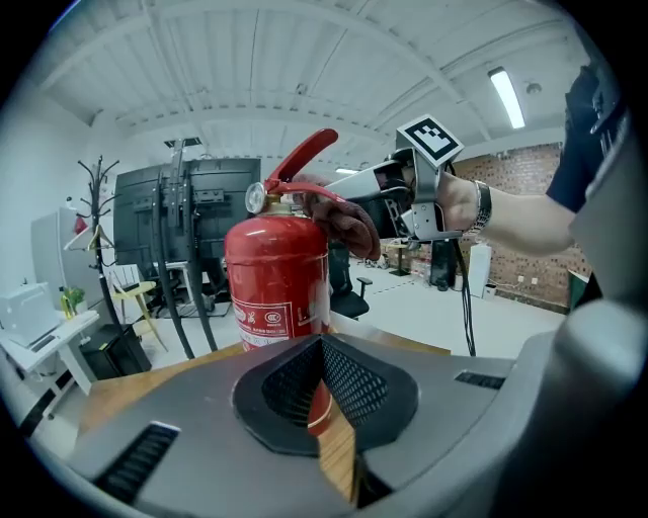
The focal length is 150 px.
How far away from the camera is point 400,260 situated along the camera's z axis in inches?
138.14

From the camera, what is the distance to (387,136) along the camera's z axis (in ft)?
7.579

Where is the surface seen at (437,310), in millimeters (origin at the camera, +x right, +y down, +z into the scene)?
(1685, 802, 1796)

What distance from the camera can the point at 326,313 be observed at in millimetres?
178

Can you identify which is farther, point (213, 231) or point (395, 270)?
point (395, 270)

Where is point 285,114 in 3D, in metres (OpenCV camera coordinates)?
(-0.482, -1.941, 1.663)

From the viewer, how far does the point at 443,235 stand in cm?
14.9

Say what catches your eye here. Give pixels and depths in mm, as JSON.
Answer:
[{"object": "fire extinguisher", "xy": [272, 287], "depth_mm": 137}]

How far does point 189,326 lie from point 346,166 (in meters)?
4.667

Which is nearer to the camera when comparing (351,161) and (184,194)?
(184,194)

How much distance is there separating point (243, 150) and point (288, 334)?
3636 millimetres

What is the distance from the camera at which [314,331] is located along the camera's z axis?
0.531 ft

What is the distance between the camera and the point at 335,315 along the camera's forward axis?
66.7 cm

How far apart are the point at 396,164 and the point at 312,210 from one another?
112 mm

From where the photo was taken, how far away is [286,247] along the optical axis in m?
0.135

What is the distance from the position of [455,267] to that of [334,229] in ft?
11.409

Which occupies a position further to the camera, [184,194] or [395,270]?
[395,270]

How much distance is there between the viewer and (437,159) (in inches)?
4.91
